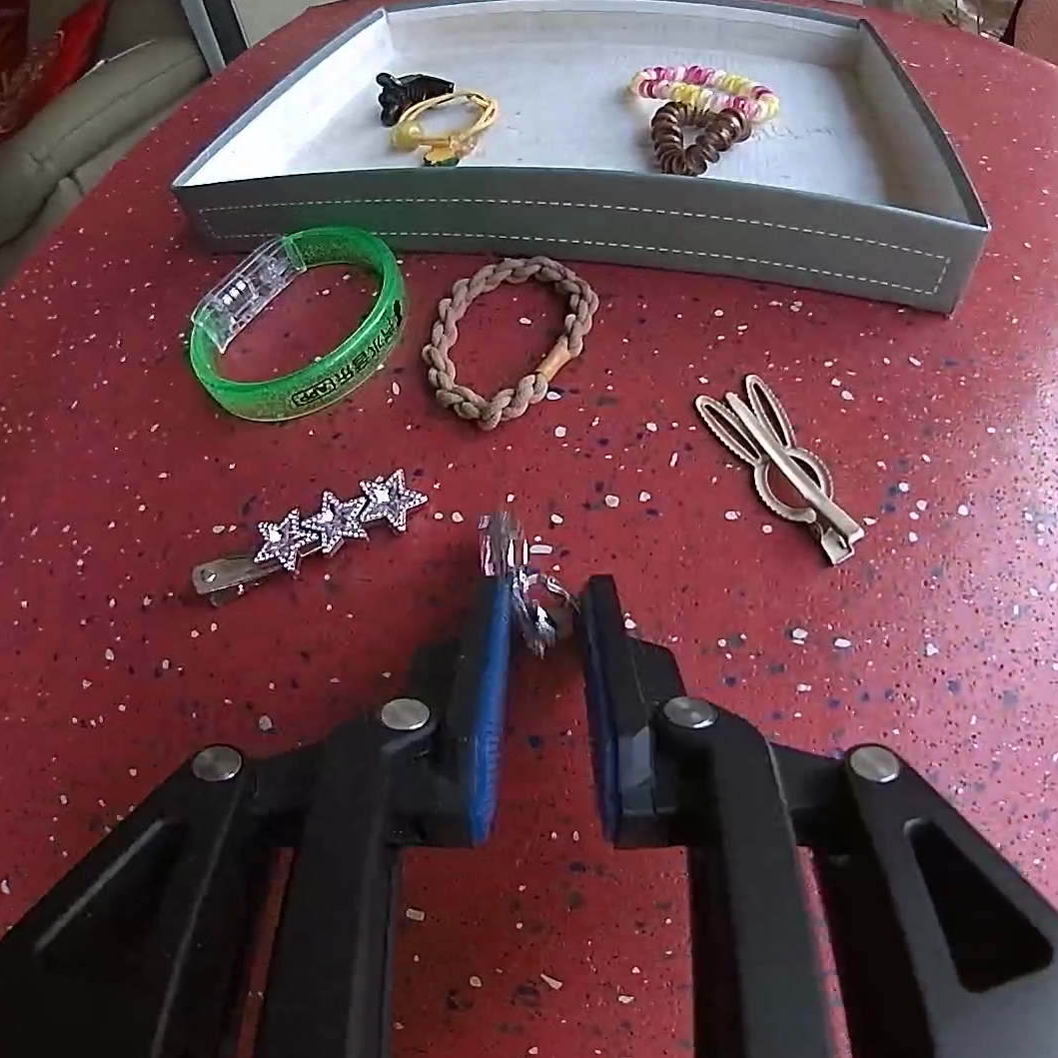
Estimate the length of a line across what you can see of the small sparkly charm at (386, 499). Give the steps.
True span ≈ 1.5 cm
Edge pixels: (365, 499), (426, 501)
Apparent span = √((426 - 365)² + (501 - 499)²) = 61 px
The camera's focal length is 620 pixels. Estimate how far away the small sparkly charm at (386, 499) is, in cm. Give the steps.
Distance = focal length × true span / apparent span = 620 × 1.5 / 61 = 15.2 cm
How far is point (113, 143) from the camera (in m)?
0.768
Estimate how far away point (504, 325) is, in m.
0.179
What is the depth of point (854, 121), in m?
0.229
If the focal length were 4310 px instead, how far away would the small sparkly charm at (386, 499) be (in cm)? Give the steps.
Distance = focal length × true span / apparent span = 4310 × 1.5 / 61 = 106.0 cm
